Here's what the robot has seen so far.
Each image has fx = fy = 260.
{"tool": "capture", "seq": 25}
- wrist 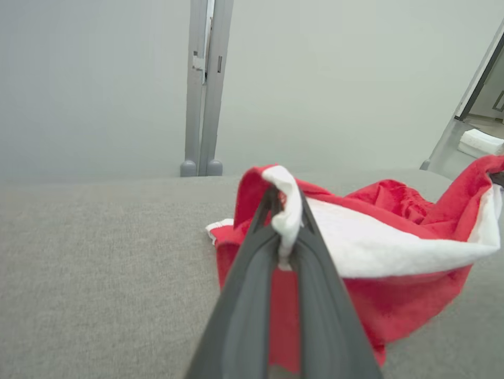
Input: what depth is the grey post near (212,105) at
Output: 61.3 centimetres
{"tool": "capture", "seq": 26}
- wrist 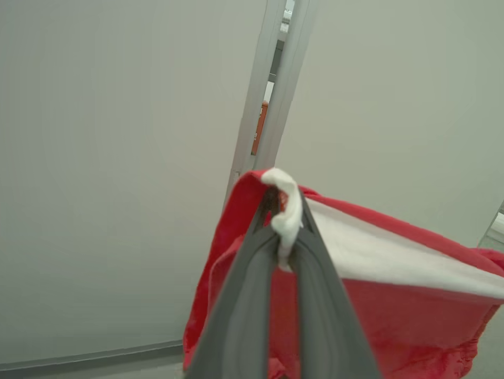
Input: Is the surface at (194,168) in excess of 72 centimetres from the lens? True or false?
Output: false
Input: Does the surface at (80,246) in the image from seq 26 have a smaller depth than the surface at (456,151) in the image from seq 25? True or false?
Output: true
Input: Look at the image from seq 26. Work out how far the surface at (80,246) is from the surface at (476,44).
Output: 91.7 centimetres
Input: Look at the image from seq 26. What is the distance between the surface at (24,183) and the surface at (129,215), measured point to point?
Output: 14.6 centimetres
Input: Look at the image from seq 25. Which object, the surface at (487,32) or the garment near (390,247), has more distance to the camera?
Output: the surface at (487,32)
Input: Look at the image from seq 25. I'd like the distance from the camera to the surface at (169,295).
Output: 21.7 centimetres
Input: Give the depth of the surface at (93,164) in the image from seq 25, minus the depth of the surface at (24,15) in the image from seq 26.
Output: 29.0 centimetres
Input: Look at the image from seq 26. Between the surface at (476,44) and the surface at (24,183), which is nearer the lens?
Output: the surface at (24,183)
